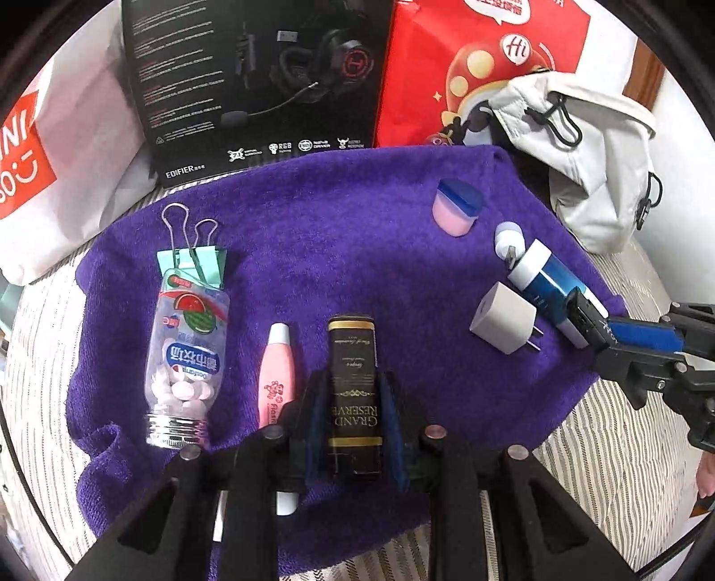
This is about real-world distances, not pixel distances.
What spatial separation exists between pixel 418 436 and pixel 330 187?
0.170m

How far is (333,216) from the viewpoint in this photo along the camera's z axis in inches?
7.18

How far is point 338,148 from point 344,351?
19.5 cm

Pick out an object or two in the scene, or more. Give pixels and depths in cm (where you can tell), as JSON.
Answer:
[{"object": "black headset box", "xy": [258, 81]}, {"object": "pink tube", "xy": [277, 371], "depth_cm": 11.6}, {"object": "candy bottle", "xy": [187, 352], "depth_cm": 9.9}, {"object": "red bag", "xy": [482, 67]}, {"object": "purple towel", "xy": [357, 232], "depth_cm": 17.7}, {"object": "white backpack", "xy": [590, 157]}]

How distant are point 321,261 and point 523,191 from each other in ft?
0.593

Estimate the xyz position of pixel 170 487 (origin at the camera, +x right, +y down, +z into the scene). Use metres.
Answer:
(-0.050, 0.049, 0.051)

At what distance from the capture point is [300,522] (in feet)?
0.293

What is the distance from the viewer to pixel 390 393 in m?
0.103

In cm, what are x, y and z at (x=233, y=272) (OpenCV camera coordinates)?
(-7.2, -2.2, 15.4)

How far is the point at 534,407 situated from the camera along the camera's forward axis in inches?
4.85

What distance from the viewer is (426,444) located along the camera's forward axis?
74 millimetres

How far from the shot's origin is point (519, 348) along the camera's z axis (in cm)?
14.4

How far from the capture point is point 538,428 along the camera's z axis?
4.40 inches

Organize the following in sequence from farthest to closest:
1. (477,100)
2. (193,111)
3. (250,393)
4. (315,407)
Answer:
(477,100), (193,111), (250,393), (315,407)

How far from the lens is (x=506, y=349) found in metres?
0.135

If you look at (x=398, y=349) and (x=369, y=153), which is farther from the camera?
(x=369, y=153)

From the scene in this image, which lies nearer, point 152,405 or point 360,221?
point 152,405

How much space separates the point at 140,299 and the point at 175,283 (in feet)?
0.192
